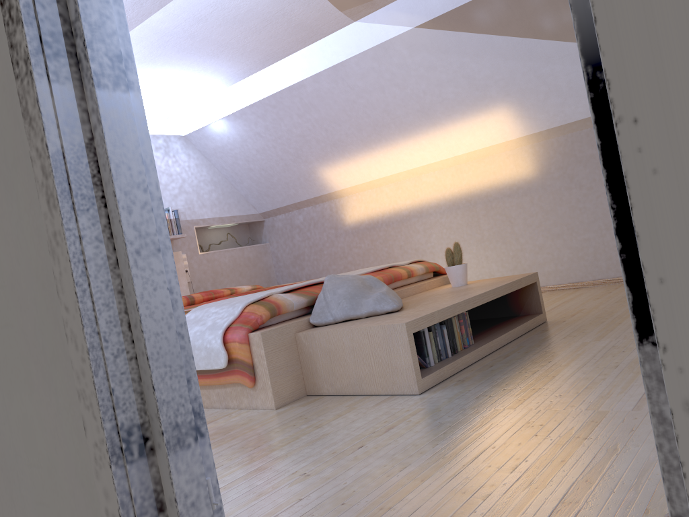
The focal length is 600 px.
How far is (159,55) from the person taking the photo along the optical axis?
450 cm

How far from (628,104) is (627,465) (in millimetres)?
1240

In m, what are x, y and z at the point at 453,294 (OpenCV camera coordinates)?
(0.59, 0.20, 3.26)

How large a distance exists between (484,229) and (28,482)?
4305 millimetres

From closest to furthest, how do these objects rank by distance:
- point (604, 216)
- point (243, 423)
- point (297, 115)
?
point (243, 423)
point (604, 216)
point (297, 115)

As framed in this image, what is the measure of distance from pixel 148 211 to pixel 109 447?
1.39ft

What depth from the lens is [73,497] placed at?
1522mm

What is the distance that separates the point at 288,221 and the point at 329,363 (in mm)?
4168

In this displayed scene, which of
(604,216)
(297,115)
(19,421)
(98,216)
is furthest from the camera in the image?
(297,115)

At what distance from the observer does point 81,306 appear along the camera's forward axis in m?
1.03

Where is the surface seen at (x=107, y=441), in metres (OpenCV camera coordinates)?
(-0.41, 0.32, 1.03)

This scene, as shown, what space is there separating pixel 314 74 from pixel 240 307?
2878 millimetres

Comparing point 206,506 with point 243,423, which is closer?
point 206,506

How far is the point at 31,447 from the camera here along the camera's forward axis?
5.39ft

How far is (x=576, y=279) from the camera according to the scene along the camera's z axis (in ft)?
16.0

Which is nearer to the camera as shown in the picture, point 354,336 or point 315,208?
point 354,336

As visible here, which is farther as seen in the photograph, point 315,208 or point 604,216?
point 315,208

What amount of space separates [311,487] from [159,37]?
11.6 ft

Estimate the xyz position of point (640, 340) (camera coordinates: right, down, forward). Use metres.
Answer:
(0.27, 0.08, 0.55)

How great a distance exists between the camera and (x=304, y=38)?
4.74 m

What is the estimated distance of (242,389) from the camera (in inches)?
112

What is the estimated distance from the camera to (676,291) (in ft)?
1.48

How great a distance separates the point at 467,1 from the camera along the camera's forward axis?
4.19m
